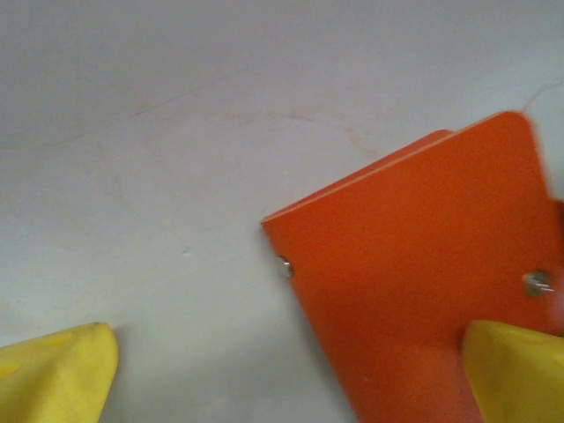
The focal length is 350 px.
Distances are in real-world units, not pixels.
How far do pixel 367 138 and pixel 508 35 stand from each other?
0.061 metres

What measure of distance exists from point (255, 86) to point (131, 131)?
0.124ft

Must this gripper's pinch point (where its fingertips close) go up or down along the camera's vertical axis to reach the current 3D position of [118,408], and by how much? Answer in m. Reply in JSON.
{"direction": "down", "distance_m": 0.023}

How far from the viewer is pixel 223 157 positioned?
10.2 centimetres

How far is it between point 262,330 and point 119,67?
8.7 cm

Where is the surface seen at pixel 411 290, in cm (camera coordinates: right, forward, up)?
(3.6, 9.6, -2.2)

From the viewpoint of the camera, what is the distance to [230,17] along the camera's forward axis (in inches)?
3.96

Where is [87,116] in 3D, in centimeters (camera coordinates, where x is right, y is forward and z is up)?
(-5.4, 9.6, 2.6)

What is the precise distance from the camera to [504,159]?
92 millimetres

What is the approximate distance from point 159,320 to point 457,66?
0.402 feet

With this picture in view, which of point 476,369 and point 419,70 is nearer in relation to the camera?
point 476,369

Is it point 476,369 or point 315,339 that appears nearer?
point 476,369

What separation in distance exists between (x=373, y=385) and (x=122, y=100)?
0.355 ft

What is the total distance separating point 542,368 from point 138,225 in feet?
0.328

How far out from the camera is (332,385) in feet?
0.359

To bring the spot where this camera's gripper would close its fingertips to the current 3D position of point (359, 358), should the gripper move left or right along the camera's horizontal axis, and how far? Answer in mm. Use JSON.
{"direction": "right", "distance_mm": 20}

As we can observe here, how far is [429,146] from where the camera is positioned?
0.297 feet

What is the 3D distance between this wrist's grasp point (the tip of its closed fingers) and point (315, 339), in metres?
0.018

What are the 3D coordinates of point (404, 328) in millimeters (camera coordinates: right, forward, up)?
(35, 97, -33)

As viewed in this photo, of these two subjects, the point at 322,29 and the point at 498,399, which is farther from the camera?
the point at 322,29

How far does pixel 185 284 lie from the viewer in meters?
0.101

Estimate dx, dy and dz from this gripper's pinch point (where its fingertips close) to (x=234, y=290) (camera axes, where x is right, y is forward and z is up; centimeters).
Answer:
(-1.6, 1.0, 1.1)

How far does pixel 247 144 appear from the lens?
0.103m

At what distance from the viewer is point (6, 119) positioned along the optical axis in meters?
0.093

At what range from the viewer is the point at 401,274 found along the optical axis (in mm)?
95
